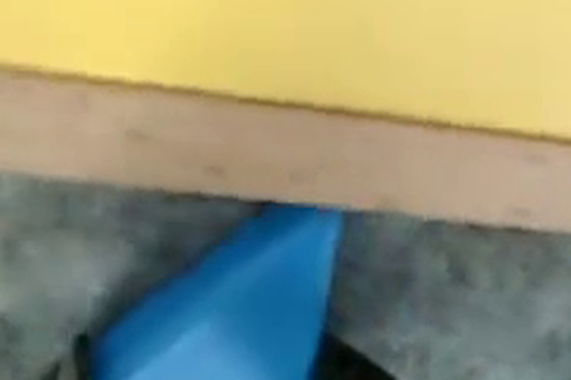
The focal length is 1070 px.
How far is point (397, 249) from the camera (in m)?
0.117
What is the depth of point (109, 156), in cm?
9.7
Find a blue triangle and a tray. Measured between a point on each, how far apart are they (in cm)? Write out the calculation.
Blue triangle: at (227, 348), depth: about 11.3 cm
Tray: at (189, 147), depth: about 9.7 cm
Gap in the image plane: about 2.0 cm
Depth gap = 11.3 - 9.7 = 1.6 cm
Straight-line distance = sqrt(gap in the image plane^2 + depth gap^2) = sqrt(2.0^2 + 1.6^2) = 2.6 cm
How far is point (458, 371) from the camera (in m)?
0.128
